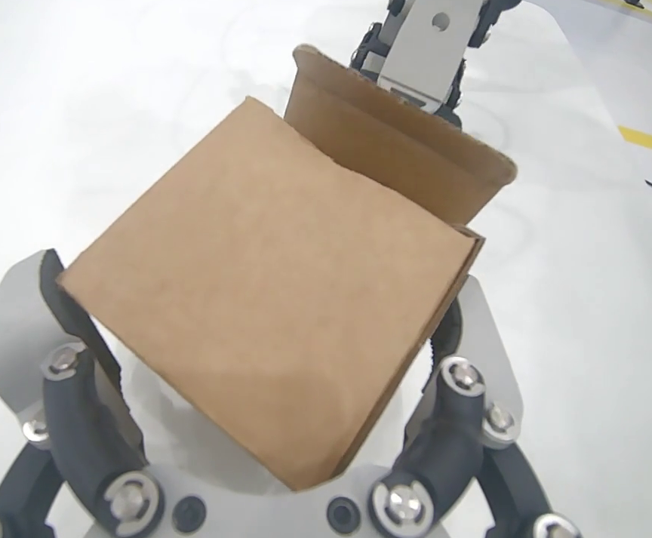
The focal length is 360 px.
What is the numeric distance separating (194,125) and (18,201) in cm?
11.5

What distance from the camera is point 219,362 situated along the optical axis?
0.09m

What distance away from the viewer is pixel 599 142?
33.2 cm

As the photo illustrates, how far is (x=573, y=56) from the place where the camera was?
0.42 metres

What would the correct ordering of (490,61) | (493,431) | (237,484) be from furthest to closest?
(490,61) → (237,484) → (493,431)

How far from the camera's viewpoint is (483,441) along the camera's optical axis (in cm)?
8.3

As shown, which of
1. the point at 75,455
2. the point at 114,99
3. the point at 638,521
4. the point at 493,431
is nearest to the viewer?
the point at 75,455

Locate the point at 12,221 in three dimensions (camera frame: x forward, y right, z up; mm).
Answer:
(164, -163, 25)

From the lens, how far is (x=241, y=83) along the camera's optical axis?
26.2 centimetres

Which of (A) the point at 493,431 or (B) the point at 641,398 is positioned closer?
(A) the point at 493,431

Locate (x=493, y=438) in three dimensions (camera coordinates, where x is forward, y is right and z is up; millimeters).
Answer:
(83, 36, -37)

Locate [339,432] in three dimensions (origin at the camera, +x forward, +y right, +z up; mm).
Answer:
(87, 3, -39)

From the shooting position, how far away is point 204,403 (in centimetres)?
8.1

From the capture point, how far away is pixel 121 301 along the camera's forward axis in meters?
0.08

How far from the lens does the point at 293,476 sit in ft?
0.27

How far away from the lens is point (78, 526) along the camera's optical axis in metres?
0.12

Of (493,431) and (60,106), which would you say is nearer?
(493,431)

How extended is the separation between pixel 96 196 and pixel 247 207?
13.5cm

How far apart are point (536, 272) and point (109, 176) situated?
0.852 feet

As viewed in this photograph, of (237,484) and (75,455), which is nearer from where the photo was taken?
(75,455)

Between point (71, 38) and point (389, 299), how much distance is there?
323 millimetres

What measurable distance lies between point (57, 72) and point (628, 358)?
405 millimetres

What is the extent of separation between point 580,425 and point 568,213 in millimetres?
147
